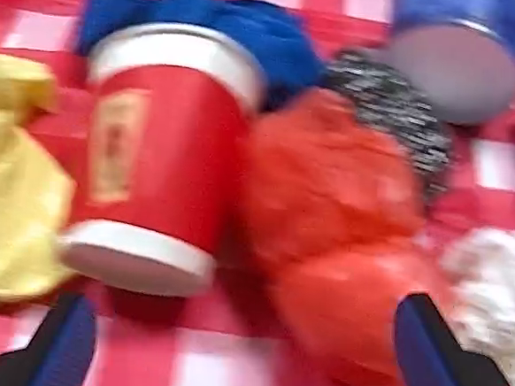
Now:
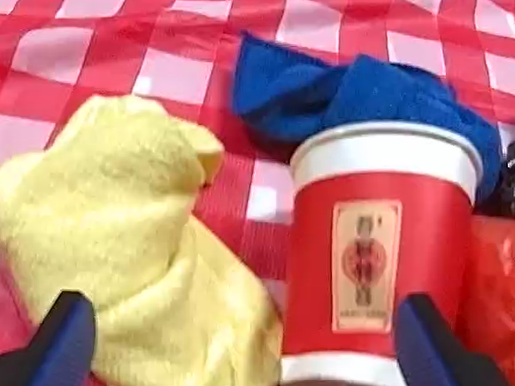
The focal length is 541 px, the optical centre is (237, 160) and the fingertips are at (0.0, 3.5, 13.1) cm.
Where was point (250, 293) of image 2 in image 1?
[63, 195]
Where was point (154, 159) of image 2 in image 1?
out of view
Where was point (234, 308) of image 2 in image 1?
[47, 207]
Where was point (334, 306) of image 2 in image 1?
[90, 184]
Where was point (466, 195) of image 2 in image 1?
[228, 86]
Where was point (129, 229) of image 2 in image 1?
out of view
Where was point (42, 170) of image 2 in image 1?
out of view
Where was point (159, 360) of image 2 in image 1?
out of view
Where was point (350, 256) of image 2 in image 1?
[103, 140]
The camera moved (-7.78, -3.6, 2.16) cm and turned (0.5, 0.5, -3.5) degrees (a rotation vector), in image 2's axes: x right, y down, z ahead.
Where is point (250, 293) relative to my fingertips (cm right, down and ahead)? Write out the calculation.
Same point in image 1: (63, 195)
Lens distortion: small
Corrected for the turn = (63, 195) rotated by (-0.5, -0.5, 3.5) degrees = (56, 189)
Disparity in x = 56 - 250 = -194 px
Pixels from centre = 56 - 237 = -181 px
Depth = (focal length · move right - pixels from centre · move ahead) / disparity = (541 · (-7.78) - (-181) · 2.16) / (-194) = (-4208.98 - (-390.96)) / (-194) = -3818.02 / (-194) = 19.7 cm
Right of the camera = (x - centre x) · depth / focal length = (250 - 237) · 19.7 / 541 = 0.5 cm
Down from the camera = (y - centre y) · depth / focal length = (293 - 160) · 19.7 / 541 = 4.8 cm
Offset = (right, down, depth) - fingertips = (0.5, 4.8, 19.7) - (0.0, 3.5, 13.1) = (0.5, 1.3, 6.6) cm
Would the fingertips close on that exact spot? no
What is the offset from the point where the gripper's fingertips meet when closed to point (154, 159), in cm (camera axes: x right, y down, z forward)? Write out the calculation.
Same point in image 1: out of view, so can't triangulate
Depth by eye ≈ 17.3 cm
Right of the camera = (x - centre x) · depth / focal length = (154 - 237) · 17.3 / 541 = -2.7 cm
Down from the camera = (y - centre y) · depth / focal length = (159 - 160) · 17.3 / 541 = 0.0 cm
Offset = (right, down, depth) - fingertips = (-2.7, 0.0, 17.3) - (0.0, 3.5, 13.1) = (-2.7, -3.5, 4.2) cm
Would the fingertips close on that exact spot? no
